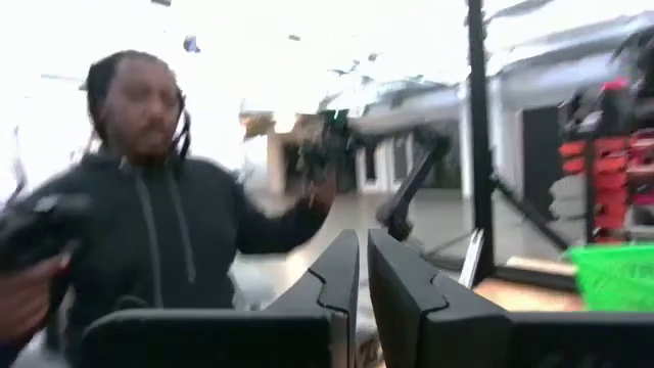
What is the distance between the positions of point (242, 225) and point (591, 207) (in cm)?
239.1

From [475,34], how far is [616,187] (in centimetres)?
201.5

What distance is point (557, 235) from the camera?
0.640 metres

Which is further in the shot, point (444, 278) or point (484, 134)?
point (484, 134)

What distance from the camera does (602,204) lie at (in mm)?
2094

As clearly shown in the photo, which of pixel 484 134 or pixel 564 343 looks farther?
pixel 484 134

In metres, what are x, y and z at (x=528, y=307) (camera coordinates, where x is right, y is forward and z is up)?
(0.363, 0.594, -0.220)

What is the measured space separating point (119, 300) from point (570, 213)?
8.618ft

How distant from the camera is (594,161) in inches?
83.82

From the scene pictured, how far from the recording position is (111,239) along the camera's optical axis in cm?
54.8

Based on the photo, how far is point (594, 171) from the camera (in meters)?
2.131

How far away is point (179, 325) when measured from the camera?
0.034 meters

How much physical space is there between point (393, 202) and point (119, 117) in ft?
2.217

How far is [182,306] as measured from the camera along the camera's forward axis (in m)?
0.593

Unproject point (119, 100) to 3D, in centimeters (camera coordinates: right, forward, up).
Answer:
(-37.1, 57.3, 15.1)

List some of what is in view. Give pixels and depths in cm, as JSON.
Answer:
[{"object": "person", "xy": [143, 194], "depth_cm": 58.5}]

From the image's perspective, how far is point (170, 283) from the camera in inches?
22.93

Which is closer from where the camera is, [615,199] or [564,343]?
[564,343]
